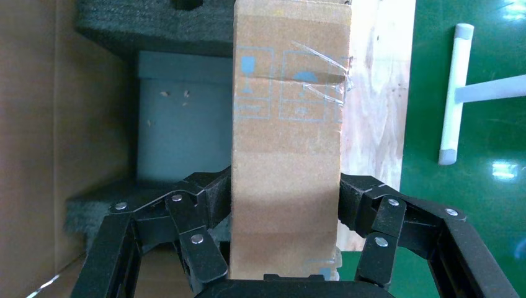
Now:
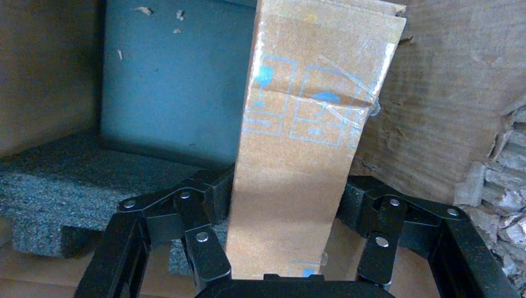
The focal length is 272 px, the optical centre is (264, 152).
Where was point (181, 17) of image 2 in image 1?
[187, 95]
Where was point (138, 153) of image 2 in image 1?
[163, 189]
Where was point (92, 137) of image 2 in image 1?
[130, 181]
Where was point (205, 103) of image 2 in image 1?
[207, 148]
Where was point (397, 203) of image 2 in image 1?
on the gripper
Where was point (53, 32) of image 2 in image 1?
[107, 114]
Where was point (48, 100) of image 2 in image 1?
[104, 158]
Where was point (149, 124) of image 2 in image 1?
[170, 167]
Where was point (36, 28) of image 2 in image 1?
[99, 114]
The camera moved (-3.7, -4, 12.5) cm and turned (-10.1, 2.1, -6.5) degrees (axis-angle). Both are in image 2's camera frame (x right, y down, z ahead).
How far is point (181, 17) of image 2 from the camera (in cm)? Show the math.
In image 1: (187, 95)
Lens distortion: small
Corrected for the turn = (187, 95) rotated by (10.1, -2.1, 6.5) degrees = (182, 32)
Shift in y = 32 - 17 = 15 px
Pixels from centre = 32 - 152 = -120 px
Depth = (focal length * move down - pixels from centre * move ahead) / shift = (272 * (-4) - (-120) * 12.5) / 15 = (-1088 - (-1500)) / 15 = 412 / 15 = 27.5 cm
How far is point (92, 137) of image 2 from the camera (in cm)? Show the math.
In image 1: (130, 181)
Lens distortion: small
Corrected for the turn = (130, 181) rotated by (10.1, -2.1, 6.5) degrees = (117, 117)
Shift in x = 117 - 92 = 25 px
Pixels from centre = 117 - 264 = -147 px
Depth = (focal length * move right - pixels from centre * move ahead) / shift = (272 * (-3.7) - (-147) * 12.5) / 25 = (-1006.4 - (-1837.5)) / 25 = 831.1 / 25 = 33.2 cm
